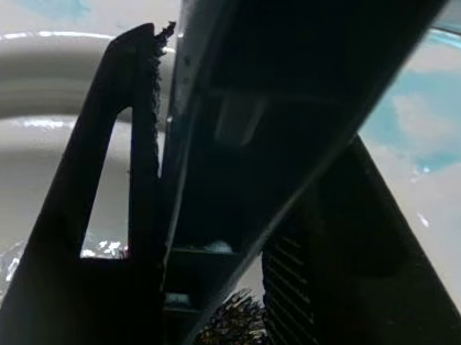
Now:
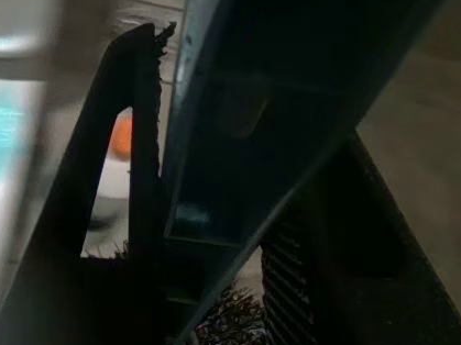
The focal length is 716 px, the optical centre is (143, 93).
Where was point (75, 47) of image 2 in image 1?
hidden
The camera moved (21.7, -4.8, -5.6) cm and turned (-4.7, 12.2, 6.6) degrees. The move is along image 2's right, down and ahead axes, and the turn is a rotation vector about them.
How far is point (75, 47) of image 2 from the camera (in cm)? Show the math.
Same point in image 1: hidden, so can't triangulate
Depth ≈ 84.5 cm
